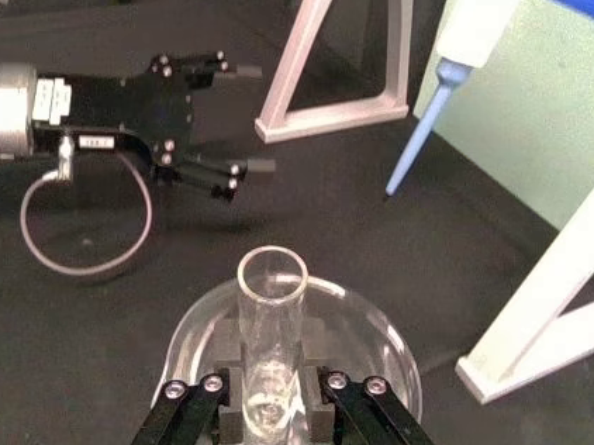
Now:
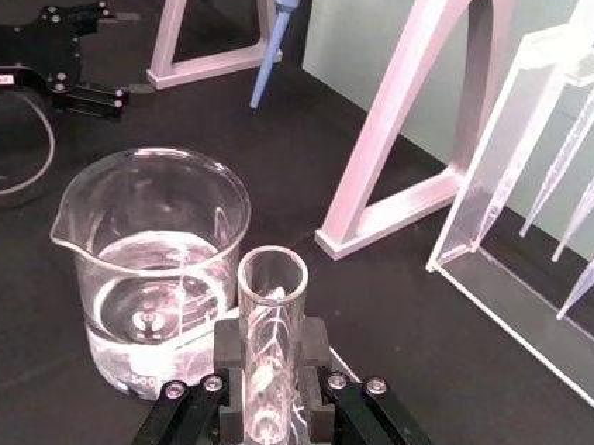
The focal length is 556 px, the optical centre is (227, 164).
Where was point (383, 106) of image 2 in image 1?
[585, 233]
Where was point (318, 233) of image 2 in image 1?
[462, 361]
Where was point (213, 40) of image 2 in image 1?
[329, 84]
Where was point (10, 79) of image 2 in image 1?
[110, 143]
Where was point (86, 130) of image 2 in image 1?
[185, 188]
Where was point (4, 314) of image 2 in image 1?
[78, 431]
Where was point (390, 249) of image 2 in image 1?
[555, 396]
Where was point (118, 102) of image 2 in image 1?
[233, 181]
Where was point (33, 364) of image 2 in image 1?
out of view
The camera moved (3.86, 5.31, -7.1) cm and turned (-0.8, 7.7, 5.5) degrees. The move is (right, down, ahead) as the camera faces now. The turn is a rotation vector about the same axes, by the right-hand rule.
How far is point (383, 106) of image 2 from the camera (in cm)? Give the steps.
Same point in image 1: (585, 233)
Lens distortion: small
Without the rotation = (585, 233) rotated by (0.8, -7.7, -5.5) degrees = (491, 192)
Disparity in x = 491 - 383 = 108 px
Pixels from centre = 491 - 227 = 264 px
Depth = (focal length * move right - pixels from centre * move ahead) / disparity = (556 * 3.86 - 264 * (-7.1)) / 108 = (2146.16 - (-1874.4)) / 108 = 4020.56 / 108 = 37.2 cm
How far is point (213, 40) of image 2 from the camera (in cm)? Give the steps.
Same point in image 1: (329, 84)
Lens distortion: small
Without the rotation = (329, 84) rotated by (0.8, -7.7, -5.5) degrees = (245, 72)
Disparity in x = 245 - 213 = 32 px
Pixels from centre = 245 - 227 = 18 px
Depth = (focal length * move right - pixels from centre * move ahead) / disparity = (556 * 3.86 - 18 * (-7.1)) / 32 = (2146.16 - (-127.8)) / 32 = 2273.96 / 32 = 71.1 cm
